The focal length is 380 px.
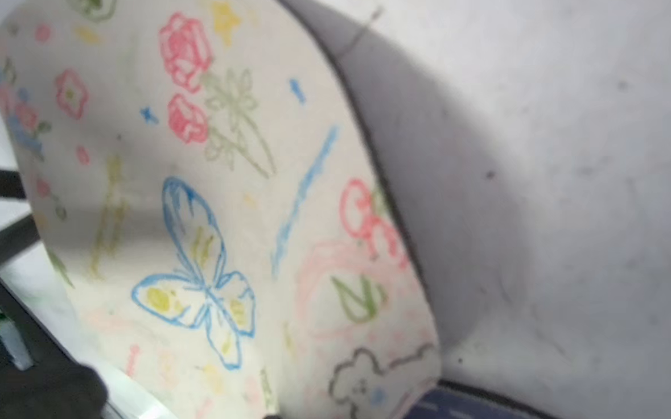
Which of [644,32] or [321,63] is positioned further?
[321,63]

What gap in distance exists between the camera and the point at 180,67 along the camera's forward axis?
3.53 inches

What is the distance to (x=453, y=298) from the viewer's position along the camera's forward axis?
78 mm

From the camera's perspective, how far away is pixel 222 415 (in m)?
0.147

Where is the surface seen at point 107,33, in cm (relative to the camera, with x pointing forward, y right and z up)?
(9.8, -5.8, 4.2)

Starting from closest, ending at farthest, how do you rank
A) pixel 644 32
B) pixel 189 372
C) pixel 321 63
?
pixel 644 32
pixel 321 63
pixel 189 372

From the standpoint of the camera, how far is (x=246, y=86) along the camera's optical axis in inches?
3.21

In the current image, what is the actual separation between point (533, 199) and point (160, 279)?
122 millimetres

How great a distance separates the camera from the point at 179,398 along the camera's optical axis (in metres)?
0.158

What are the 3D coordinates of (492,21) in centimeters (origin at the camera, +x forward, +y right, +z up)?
(5.8, 2.3, 2.6)

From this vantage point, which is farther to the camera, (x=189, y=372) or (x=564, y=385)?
(x=189, y=372)

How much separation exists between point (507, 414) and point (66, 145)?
0.150 meters

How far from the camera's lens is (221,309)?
0.404ft

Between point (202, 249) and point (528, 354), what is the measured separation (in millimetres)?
90

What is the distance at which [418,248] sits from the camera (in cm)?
7.9

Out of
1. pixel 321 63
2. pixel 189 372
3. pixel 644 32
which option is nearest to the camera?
pixel 644 32

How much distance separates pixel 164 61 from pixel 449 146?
69mm

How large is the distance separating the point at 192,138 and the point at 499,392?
0.090m

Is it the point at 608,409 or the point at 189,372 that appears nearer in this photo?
the point at 608,409

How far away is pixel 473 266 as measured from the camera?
74 millimetres

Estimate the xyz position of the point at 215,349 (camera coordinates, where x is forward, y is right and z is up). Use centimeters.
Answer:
(13.3, -4.2, -4.6)

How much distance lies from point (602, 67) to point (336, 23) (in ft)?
0.140

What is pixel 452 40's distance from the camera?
0.062 m
